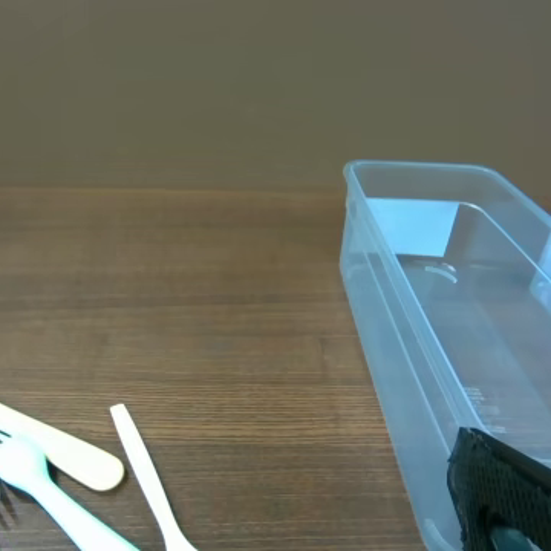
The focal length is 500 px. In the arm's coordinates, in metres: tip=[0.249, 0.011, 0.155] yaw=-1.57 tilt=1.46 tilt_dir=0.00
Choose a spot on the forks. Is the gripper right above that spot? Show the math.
Forks: at (16, 458)
Going straight down, the gripper lands: below the image
Gap right in the image ~ -0.104 m
Gap up in the image ~ 0.109 m
Image right, in the arm's axes = (cos(yaw), sin(yaw)) = (cos(-1.57), sin(-1.57)) = (0.001, -1.000)
Image up, in the arm's axes = (-sin(yaw), cos(yaw)) = (1.000, 0.001)
Move = gap right * image right + gap up * image up = -0.104 * (0.001, -1.000) + 0.109 * (1.000, 0.001) = (0.109, 0.104) m
New position = tip + move = (0.249, 0.011) + (0.109, 0.104) = (0.358, 0.115) m
Distance to move = sqrt(0.109**2 + 0.104**2) = 0.151 m
Lined up (within 0.02 m)? 0.151 >= 0.02, so no
